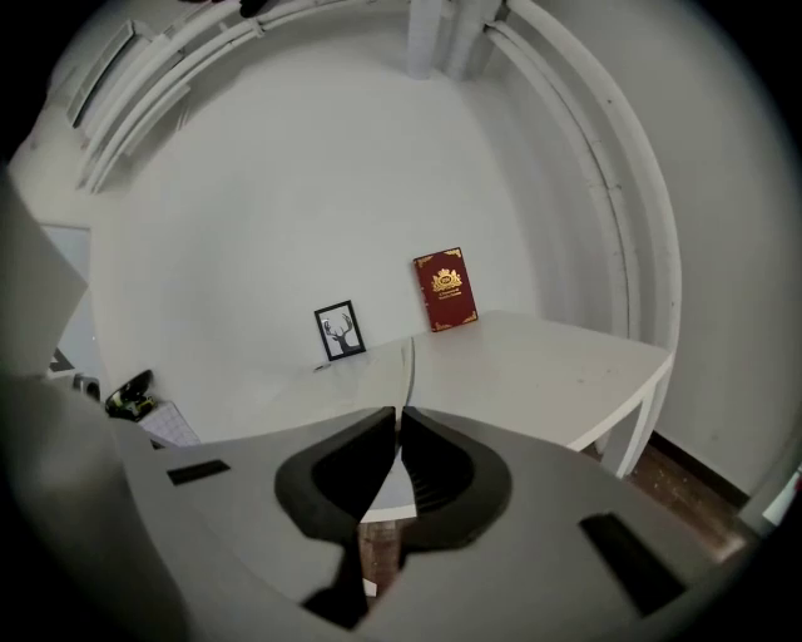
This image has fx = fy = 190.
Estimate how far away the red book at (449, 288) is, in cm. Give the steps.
Real span ~ 16.7 cm
Edges: (424, 295), (469, 283)
Apparent span = sqrt((469 - 424)**2 + (295 - 283)**2) = 47 px
Distance = focal length * real span / apparent span = 190 * 16.7 / 47 = 67.5 cm
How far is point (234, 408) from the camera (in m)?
0.740
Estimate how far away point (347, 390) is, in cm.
39.6
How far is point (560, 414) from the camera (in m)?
0.162
